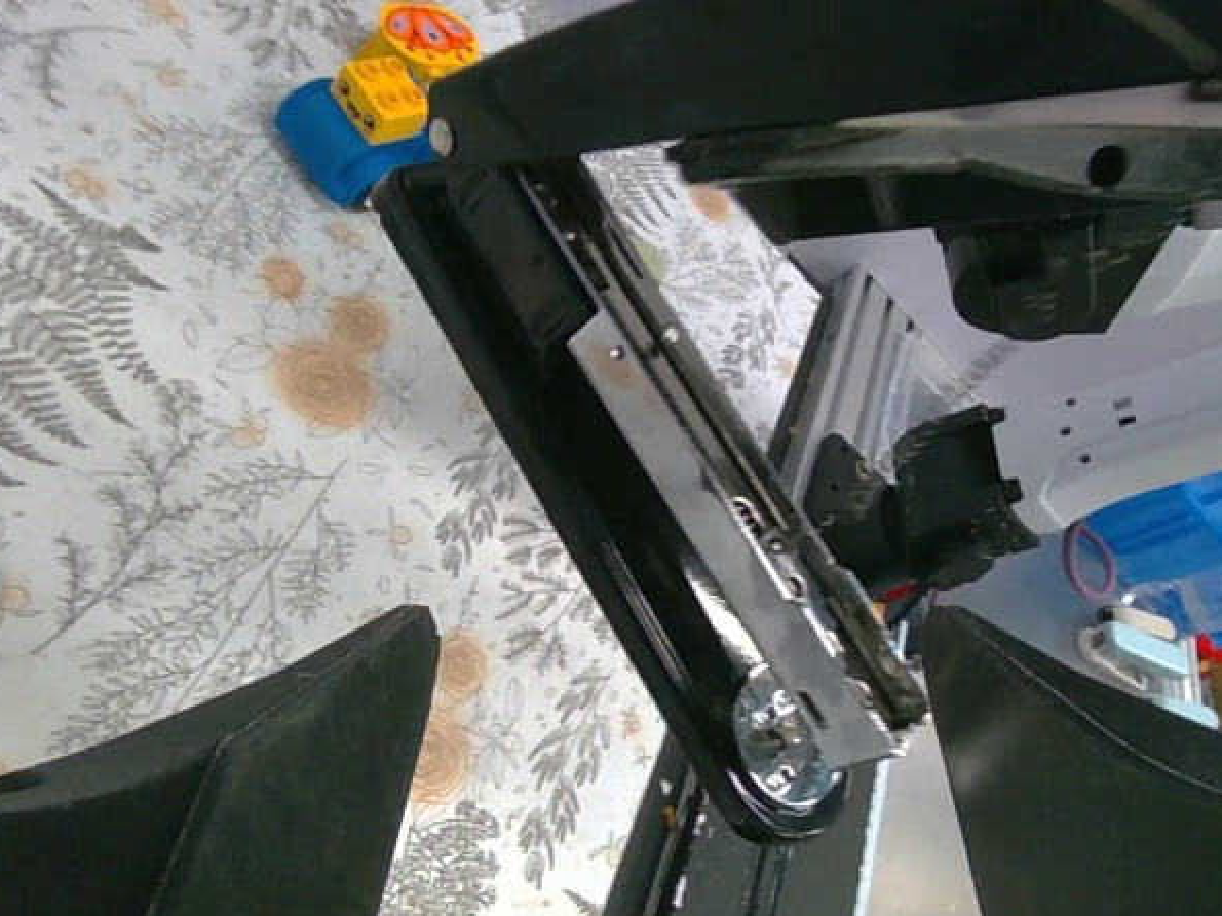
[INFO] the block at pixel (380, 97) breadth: 3.6cm
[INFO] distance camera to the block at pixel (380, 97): 41.0cm
